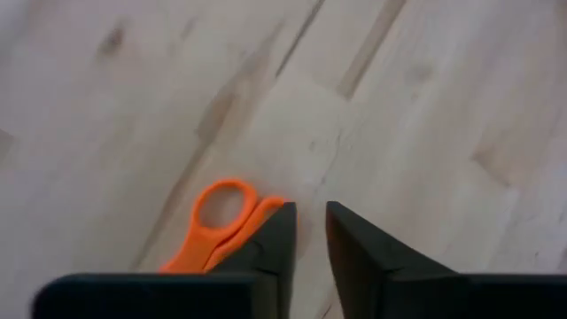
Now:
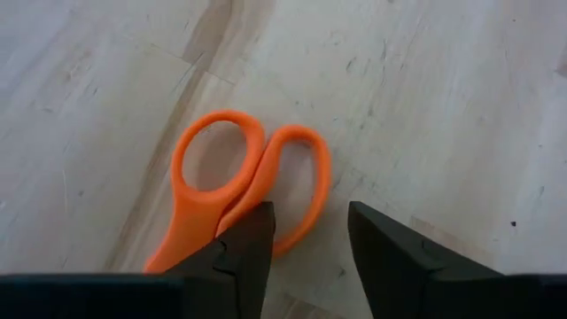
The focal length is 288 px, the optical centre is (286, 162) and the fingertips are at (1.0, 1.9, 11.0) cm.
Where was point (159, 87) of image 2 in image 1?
[179, 153]
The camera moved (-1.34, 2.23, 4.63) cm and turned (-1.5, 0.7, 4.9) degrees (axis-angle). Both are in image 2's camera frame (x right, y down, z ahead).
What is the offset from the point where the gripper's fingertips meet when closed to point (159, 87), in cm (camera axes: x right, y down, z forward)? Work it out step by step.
Same point in image 1: (179, 153)
Lens distortion: small
Corrected for the turn = (179, 153) rotated by (1.5, -0.7, -4.9) degrees = (174, 155)
Shift in y = 155 - 87 = 68 px
Pixels from centre = 155 - 162 = -7 px
Depth = (focal length * move down - pixels from centre * move ahead) / shift = (288 * 2.23 - (-7) * 4.63) / 68 = (642.24 - (-32.41)) / 68 = 674.65 / 68 = 9.9 cm
Right of the camera = (x - centre x) * depth / focal length = (159 - 286) * 9.9 / 288 = -4.4 cm
Down from the camera = (y - centre y) * depth / focal length = (87 - 162) * 9.9 / 288 = -2.6 cm
Offset = (right, down, depth) - fingertips = (-4.4, -2.6, 9.9) - (1.0, 1.9, 11.0) = (-5.4, -4.5, -1.1) cm
Between the fingers? no
